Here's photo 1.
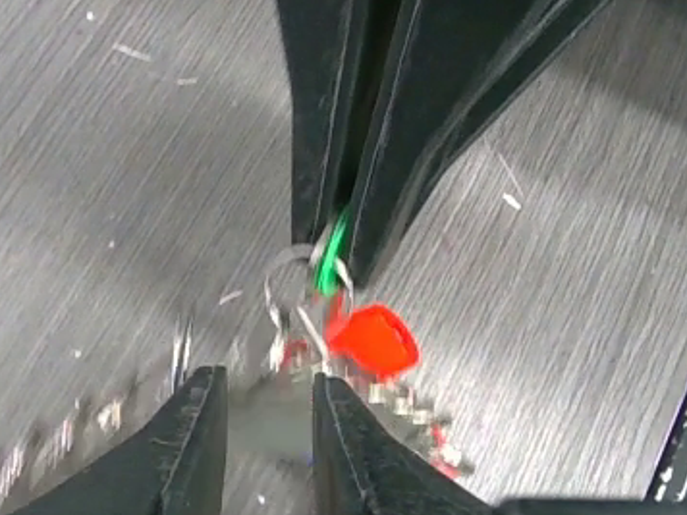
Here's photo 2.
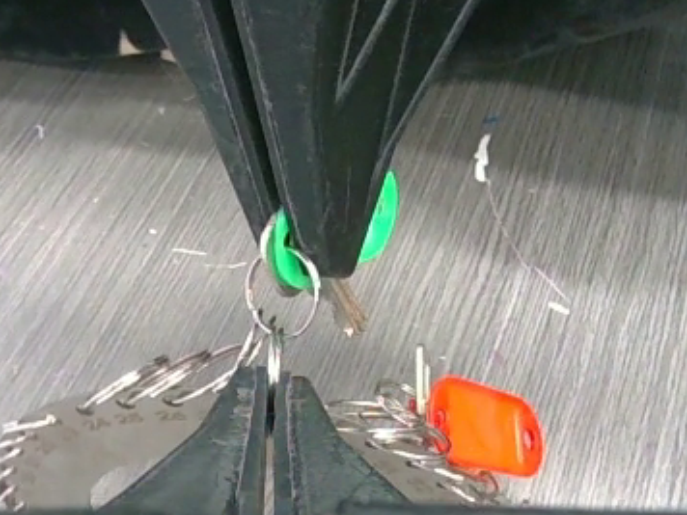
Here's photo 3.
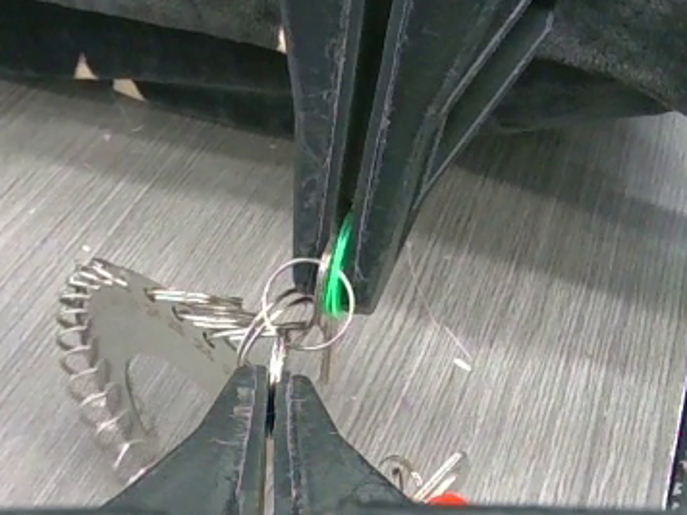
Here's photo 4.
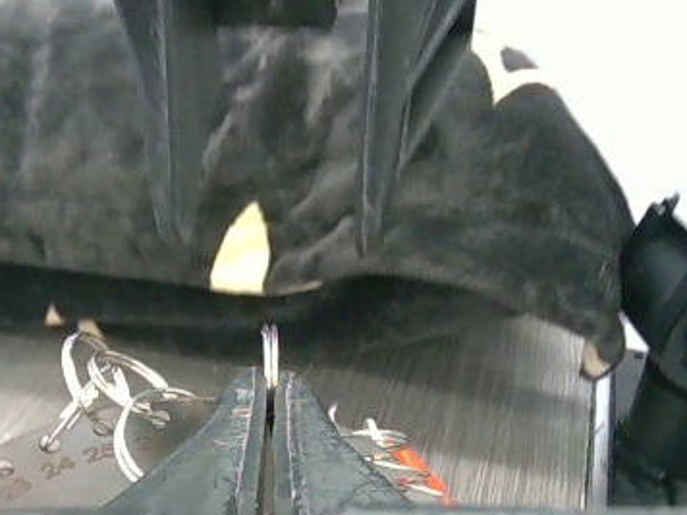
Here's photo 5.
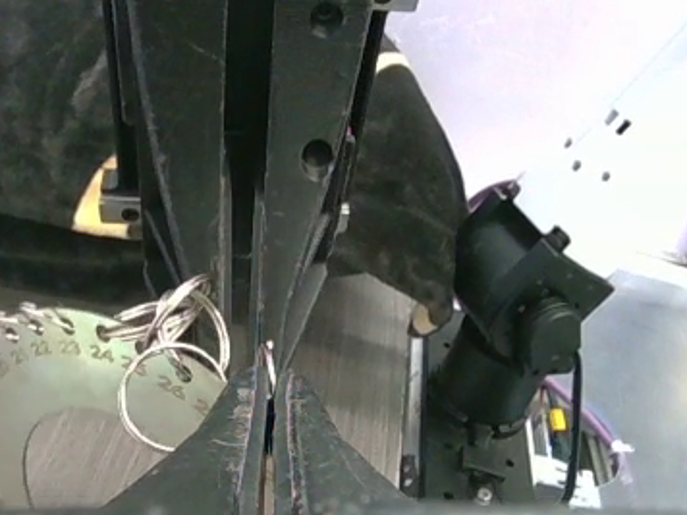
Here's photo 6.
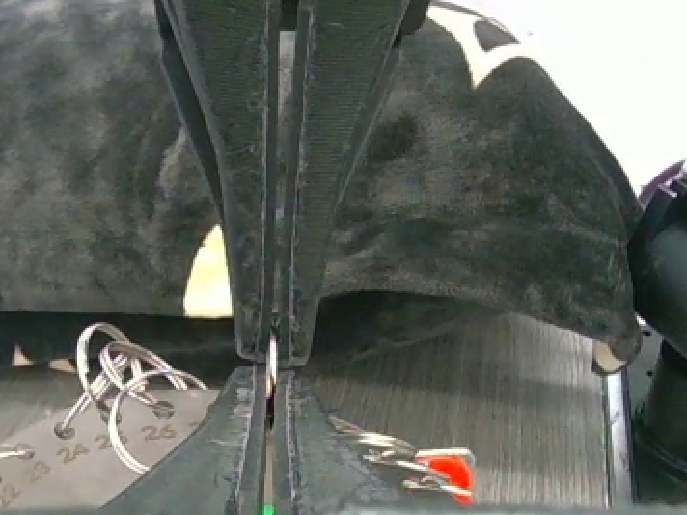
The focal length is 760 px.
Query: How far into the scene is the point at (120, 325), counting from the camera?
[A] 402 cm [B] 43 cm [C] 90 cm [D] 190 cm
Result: B
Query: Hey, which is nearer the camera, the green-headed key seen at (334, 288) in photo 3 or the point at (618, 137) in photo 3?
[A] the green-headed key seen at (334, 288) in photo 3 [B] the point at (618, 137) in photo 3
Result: A
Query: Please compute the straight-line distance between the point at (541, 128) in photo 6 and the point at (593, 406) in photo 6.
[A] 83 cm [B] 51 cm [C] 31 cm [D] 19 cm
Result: D
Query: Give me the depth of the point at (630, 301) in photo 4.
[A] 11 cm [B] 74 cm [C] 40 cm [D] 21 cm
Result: C
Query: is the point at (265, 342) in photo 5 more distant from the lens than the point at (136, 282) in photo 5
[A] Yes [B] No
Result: B
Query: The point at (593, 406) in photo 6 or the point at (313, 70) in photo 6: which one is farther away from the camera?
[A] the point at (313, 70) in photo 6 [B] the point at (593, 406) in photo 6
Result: B
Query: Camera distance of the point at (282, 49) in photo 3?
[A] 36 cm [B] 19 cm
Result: A
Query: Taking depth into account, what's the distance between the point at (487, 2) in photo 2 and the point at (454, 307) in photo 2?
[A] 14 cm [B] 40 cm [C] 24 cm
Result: A
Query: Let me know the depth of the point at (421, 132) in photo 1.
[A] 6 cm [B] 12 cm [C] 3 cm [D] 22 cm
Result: B
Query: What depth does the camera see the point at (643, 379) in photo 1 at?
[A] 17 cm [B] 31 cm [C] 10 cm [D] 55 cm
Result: B
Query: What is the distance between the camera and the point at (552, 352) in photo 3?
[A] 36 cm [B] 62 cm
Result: A
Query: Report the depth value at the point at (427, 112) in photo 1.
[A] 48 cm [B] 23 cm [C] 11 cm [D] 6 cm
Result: C
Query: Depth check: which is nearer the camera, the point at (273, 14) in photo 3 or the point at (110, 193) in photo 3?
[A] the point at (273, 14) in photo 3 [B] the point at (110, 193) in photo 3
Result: A
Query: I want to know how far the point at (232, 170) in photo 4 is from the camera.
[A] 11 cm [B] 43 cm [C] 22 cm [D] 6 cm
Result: B
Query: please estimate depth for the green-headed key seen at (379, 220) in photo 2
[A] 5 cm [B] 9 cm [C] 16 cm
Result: C
